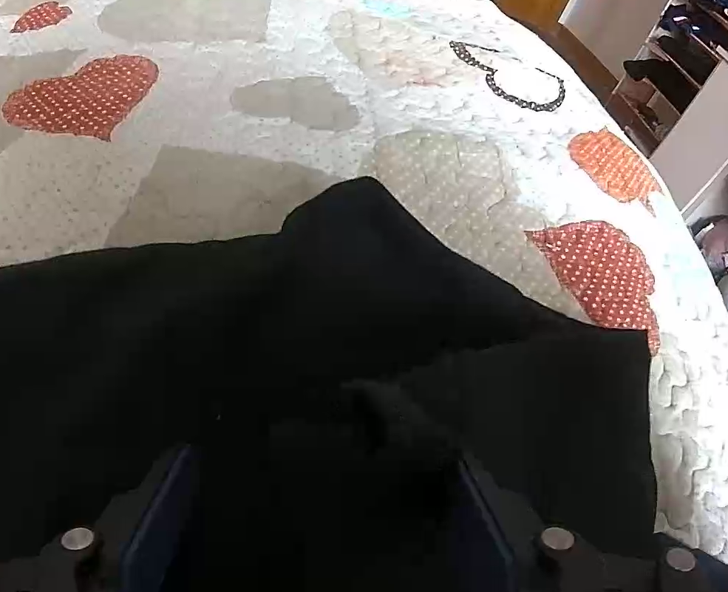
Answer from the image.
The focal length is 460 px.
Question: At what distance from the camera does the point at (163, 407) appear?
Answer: 10.5 centimeters

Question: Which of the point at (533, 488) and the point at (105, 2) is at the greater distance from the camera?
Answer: The point at (105, 2)

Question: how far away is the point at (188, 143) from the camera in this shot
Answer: 19.2 centimeters

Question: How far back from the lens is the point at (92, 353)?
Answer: 10.3 centimeters

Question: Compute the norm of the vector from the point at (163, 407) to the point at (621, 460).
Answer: 15.5 centimeters

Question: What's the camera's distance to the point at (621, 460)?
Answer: 14.2 centimeters

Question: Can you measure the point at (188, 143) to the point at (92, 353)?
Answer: 12.4 centimeters

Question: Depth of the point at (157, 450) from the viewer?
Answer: 10.0 centimeters

